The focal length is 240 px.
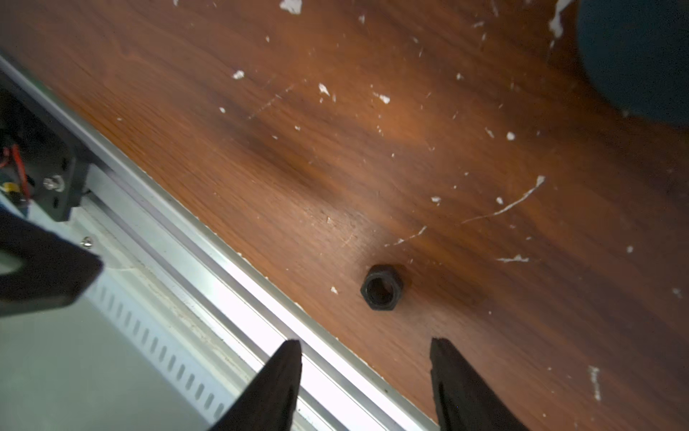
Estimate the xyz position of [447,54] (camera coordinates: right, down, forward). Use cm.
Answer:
(4.5, -7.6, 12.0)

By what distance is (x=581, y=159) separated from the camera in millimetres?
109

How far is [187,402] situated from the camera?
0.20 metres

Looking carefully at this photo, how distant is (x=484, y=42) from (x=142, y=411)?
364mm

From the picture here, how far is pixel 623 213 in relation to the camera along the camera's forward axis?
0.351 ft

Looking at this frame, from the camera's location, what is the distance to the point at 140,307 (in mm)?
206

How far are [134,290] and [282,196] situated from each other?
168 mm

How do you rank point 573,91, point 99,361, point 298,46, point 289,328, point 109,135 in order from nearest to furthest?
point 573,91 < point 298,46 < point 289,328 < point 109,135 < point 99,361

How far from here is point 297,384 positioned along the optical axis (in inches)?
3.58

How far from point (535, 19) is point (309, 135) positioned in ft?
0.40

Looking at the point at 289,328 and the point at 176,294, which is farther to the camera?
the point at 176,294

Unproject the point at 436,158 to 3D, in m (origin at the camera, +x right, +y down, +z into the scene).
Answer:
(0.042, -0.029, 0.127)

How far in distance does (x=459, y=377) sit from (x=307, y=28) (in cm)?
17.2

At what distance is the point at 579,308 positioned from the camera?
11.5 cm

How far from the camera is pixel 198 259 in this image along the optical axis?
7.28 inches

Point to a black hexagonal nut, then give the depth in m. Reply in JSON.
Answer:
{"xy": [381, 288], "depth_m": 0.139}

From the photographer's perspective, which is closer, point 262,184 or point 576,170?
point 576,170

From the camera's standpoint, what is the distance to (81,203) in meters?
0.21
